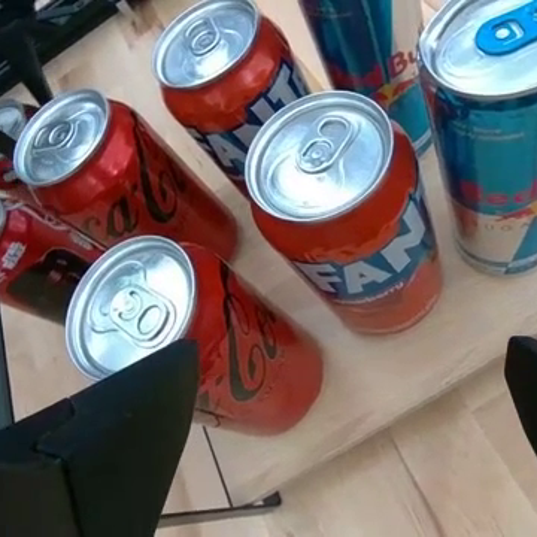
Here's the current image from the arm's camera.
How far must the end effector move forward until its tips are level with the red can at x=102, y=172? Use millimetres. 123
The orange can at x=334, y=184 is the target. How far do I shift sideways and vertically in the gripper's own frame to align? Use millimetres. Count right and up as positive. -3, +26
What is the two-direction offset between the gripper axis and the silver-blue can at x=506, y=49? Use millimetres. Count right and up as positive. +49, +68
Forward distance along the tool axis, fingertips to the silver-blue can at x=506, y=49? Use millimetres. 66
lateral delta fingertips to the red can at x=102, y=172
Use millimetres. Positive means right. -105
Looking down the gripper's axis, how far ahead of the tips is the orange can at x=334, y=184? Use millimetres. 67
